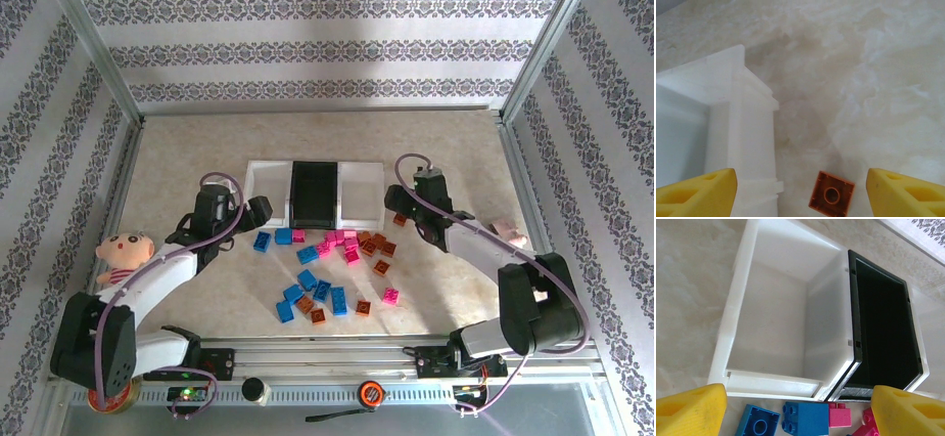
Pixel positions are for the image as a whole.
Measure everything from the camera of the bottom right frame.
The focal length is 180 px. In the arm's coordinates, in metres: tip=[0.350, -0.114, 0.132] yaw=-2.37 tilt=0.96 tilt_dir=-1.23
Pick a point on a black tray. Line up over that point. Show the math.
Black tray: at (886, 332)
Spot straight below the gripper: (753, 395)
Gap right in the image ≈ 0.195 m
Gap up in the image ≈ 0.095 m
Image right, in the arm's axes = (cos(yaw), sin(yaw)) = (cos(-2.37), sin(-2.37)) = (-0.717, -0.697)
Image up, in the arm's axes = (-sin(yaw), cos(yaw)) = (0.697, -0.717)
Move = gap right × image right + gap up × image up = 0.195 × (-0.717, -0.697) + 0.095 × (0.697, -0.717) = (-0.074, -0.204) m
New position = tip + move = (0.350, -0.114) + (-0.074, -0.204) = (0.276, -0.318) m
Length of the move = √((-0.074)² + (-0.204)²) = 0.217 m
Lined up to begin with (within 0.02 m)? 0.217 ≥ 0.02, so no
